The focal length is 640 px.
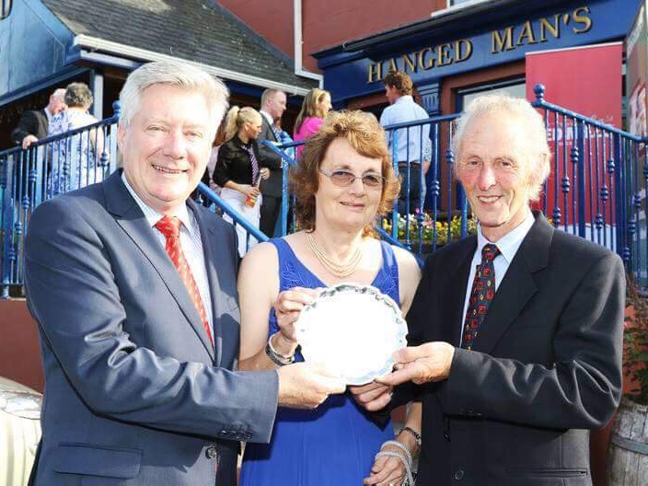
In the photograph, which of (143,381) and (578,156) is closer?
(143,381)

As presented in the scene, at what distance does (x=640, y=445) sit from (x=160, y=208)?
2.58 meters

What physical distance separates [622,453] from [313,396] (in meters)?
2.16

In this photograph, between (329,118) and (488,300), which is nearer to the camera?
(488,300)

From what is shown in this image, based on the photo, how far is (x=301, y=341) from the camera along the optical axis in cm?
197

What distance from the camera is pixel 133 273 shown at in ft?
5.81

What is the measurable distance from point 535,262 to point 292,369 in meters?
0.82

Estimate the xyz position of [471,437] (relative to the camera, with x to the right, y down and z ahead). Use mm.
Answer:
(452, 596, 1962)

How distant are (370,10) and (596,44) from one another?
4.53 metres

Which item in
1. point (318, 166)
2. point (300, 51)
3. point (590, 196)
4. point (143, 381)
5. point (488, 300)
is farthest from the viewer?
point (300, 51)

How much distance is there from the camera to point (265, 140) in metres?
6.63

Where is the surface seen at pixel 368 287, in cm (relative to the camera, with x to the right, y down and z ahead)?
(14, 14, 204)

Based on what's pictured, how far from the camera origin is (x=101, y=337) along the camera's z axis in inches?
64.1

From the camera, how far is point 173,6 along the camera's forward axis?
12769 millimetres

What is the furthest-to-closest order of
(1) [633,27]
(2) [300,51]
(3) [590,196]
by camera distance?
(2) [300,51] > (1) [633,27] > (3) [590,196]

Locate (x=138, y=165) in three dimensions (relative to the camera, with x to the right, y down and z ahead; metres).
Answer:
(-0.56, -0.23, 1.95)

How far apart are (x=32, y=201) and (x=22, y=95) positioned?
5830 millimetres

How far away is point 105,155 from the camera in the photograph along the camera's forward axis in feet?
18.9

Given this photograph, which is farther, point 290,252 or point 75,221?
point 290,252

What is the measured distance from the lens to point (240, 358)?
231 centimetres

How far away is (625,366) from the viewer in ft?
12.1

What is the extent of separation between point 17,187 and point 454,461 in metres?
6.16

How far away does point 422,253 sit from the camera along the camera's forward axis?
18.7ft
